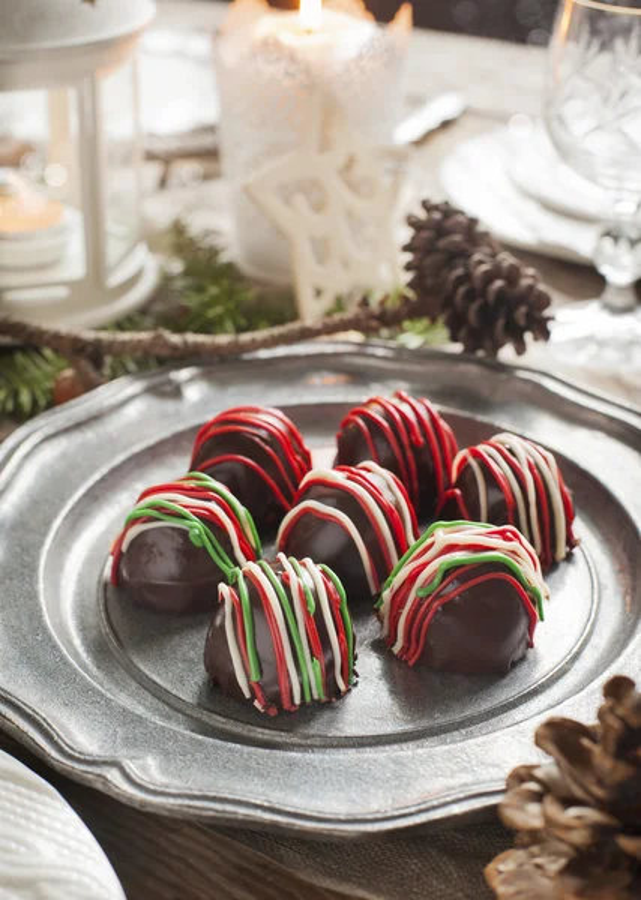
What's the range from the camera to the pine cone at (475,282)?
Approximately 517 mm
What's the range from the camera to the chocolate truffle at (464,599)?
Approximately 416 mm
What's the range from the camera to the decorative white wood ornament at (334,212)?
Approximately 593 mm
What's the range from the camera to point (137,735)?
Approximately 390 mm
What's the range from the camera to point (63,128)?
Approximately 610 mm
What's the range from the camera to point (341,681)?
Approximately 415 mm
